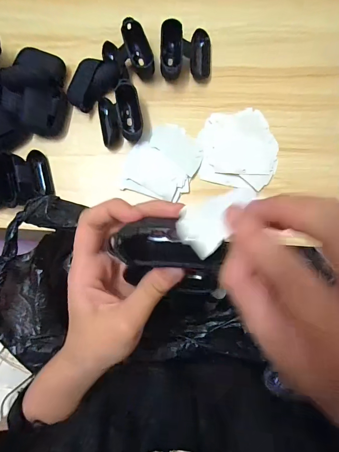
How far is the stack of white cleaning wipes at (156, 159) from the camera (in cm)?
36.4
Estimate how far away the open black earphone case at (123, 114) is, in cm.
36.1
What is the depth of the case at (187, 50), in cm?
37.5
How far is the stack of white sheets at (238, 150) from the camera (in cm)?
36.3
